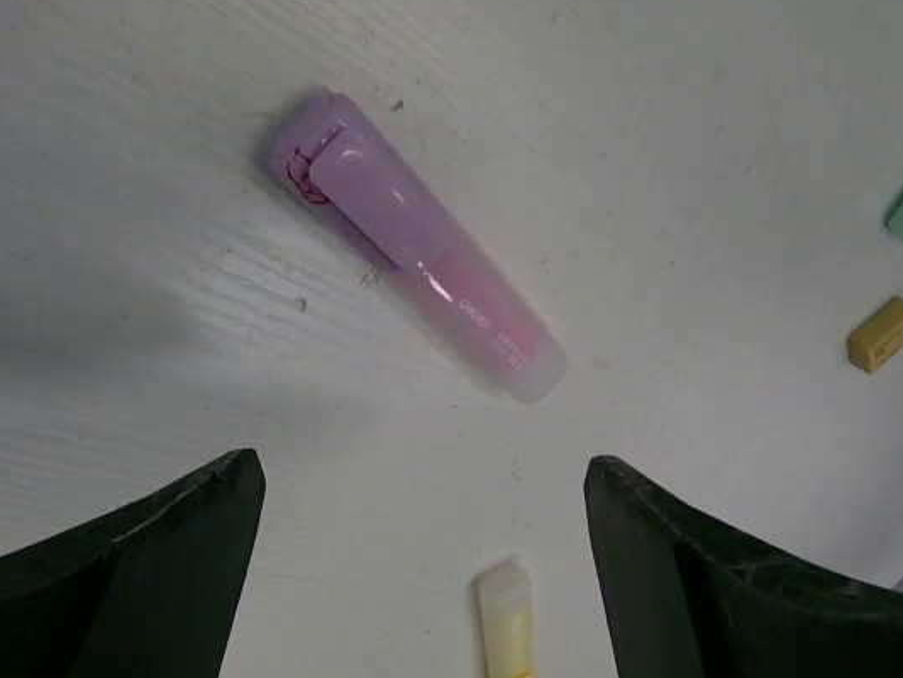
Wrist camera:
Suppose a radar at the camera lens pinged once. Would the echo off the small yellow block at pixel x=891, y=327 arrive before the echo off the pink highlighter at pixel x=334, y=161?

no

If this image were projected onto a see-through screen, is the small yellow block at pixel x=891, y=327 on the left or right for viewers on the projector's side?

right

Copying the photo's arrangement of the pink highlighter at pixel x=334, y=161 and the yellow highlighter at pixel x=504, y=594 onto a shelf, which side would the pink highlighter at pixel x=334, y=161 occupy, right or left?

left

If each object's y is its pixel distance from the top edge of the image, which is farther from zero, the yellow highlighter at pixel x=504, y=594 or the small yellow block at pixel x=891, y=327?

the yellow highlighter

When the gripper slides sideways to push the small yellow block at pixel x=891, y=327, which side of the gripper leads, right or left, from the camera's view?

right

